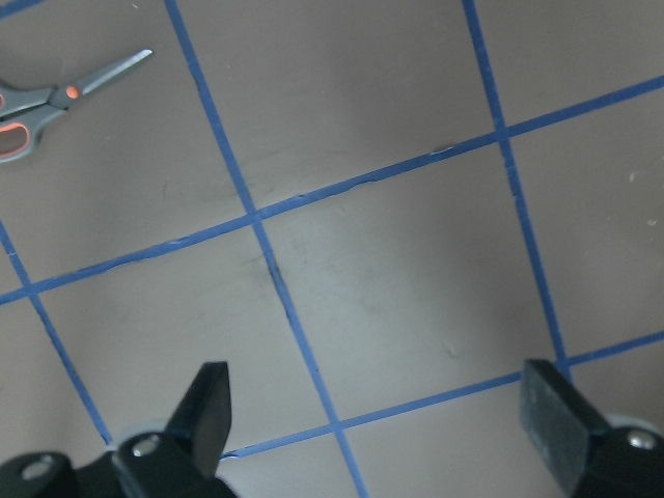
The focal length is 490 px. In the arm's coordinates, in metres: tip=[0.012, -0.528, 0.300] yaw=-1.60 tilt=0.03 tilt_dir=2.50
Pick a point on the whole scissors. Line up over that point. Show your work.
Whole scissors: pixel (26, 111)
Going straight down, the gripper lands at: (366, 213)
Error right in the picture ≈ -0.303 m
Error up in the picture ≈ 0.099 m
Picture right, in the arm's axes = (cos(yaw), sin(yaw)) = (cos(-1.60), sin(-1.60)) = (-0.029, -1.000)
Picture up, in the arm's axes = (-sin(yaw), cos(yaw)) = (1.000, -0.029)
Move = error right × picture right + error up × picture up = -0.303 × (-0.029, -1.000) + 0.099 × (1.000, -0.029) = (0.108, 0.300) m
New position = tip + move = (0.012, -0.528) + (0.108, 0.300) = (0.120, -0.228) m
Distance to move = √(0.108² + 0.300²) = 0.319 m
Lined up before the move (within 0.02 m)? 0.319 ≥ 0.02, so no
